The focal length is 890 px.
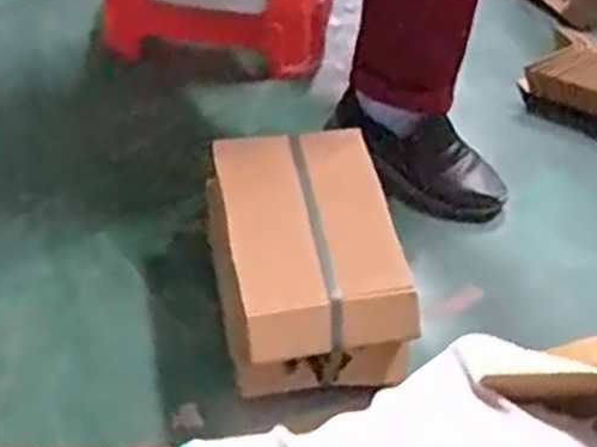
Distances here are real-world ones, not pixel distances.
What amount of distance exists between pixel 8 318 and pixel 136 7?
1.694 feet

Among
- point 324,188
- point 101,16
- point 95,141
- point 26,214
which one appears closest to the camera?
point 324,188

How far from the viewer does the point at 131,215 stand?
1028 millimetres

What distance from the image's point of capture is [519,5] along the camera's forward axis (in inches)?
57.84

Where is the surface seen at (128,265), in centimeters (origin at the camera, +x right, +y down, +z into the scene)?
(-18.5, 4.6, 97.1)

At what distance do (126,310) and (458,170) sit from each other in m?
0.43

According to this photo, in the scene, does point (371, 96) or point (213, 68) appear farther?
point (213, 68)

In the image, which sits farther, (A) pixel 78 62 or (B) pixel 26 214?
(A) pixel 78 62

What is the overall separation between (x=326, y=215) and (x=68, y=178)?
13.46 inches

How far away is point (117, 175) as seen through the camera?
107.8 centimetres

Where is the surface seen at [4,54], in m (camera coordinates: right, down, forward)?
(-0.394, -0.227, 1.191)

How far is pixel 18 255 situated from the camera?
0.96 m

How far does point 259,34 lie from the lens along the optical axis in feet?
3.92

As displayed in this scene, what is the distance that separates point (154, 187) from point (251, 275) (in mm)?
315

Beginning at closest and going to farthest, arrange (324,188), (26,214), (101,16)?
1. (324,188)
2. (26,214)
3. (101,16)

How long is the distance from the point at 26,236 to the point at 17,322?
11.1 cm

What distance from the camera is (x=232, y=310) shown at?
2.614 feet

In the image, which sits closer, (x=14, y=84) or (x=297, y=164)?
(x=297, y=164)

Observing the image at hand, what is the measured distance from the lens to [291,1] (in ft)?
3.91

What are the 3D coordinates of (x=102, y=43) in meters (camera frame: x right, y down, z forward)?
(-0.270, -0.248, 1.220)

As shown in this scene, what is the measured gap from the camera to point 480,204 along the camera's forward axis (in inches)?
42.43

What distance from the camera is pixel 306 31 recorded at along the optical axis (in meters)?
1.24

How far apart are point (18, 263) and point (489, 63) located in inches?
29.57
